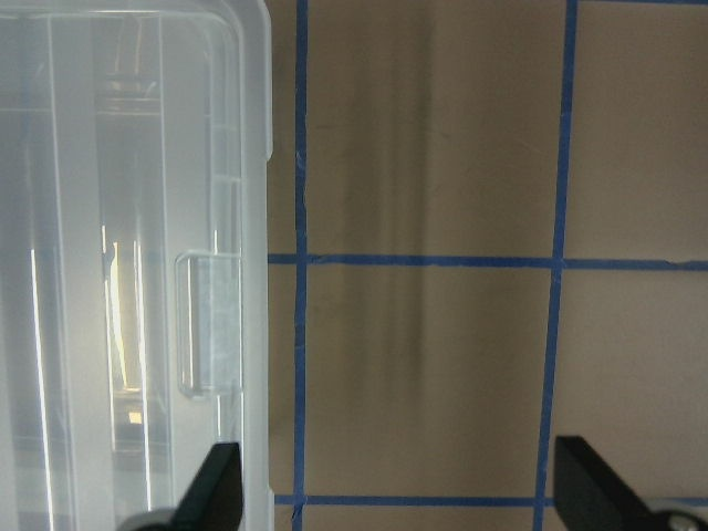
- camera-to-pixel [486, 332] distance: 48cm
- real distance pixel [486, 332] to pixel [261, 44]: 32cm
- distance pixel [637, 153] to pixel [454, 486]: 36cm
- pixel [556, 401] distance from lens: 49cm
